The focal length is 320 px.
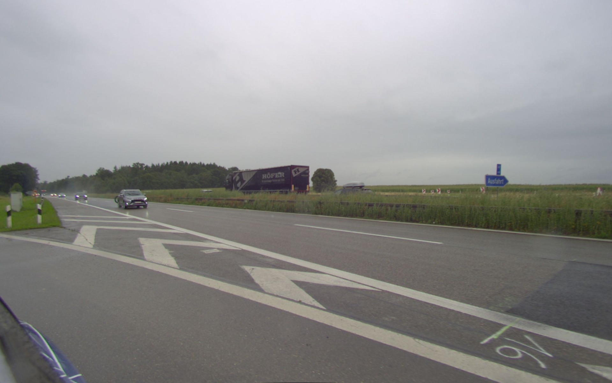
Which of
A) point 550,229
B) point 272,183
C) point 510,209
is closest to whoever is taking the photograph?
point 550,229

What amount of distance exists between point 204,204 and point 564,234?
2795 cm

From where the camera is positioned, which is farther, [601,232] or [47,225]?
[47,225]

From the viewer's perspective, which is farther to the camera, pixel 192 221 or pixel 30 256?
pixel 192 221

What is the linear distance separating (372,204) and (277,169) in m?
20.9

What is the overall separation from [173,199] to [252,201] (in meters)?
19.5

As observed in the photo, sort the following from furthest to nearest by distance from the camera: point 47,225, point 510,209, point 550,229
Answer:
point 47,225 > point 510,209 > point 550,229

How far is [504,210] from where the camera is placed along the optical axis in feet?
35.5

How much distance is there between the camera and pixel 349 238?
9.10 metres

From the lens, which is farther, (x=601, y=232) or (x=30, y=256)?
(x=601, y=232)

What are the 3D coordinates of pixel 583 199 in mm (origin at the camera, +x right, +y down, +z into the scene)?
(9052, 264, 10196)

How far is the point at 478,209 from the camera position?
11.3m

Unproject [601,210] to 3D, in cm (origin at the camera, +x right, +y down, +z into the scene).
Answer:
(842, 56, 893)

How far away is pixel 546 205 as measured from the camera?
998 centimetres

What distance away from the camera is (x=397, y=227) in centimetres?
1167

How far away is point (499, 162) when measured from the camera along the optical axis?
86.6 feet

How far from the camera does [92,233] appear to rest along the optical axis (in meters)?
11.7

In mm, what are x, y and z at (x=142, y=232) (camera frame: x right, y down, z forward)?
(-5832, 1486, 11665)

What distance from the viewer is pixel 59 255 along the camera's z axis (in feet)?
24.8

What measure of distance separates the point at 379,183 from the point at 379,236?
11777 mm

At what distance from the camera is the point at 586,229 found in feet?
30.2

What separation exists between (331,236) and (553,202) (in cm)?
745

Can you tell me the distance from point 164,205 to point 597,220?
40660mm
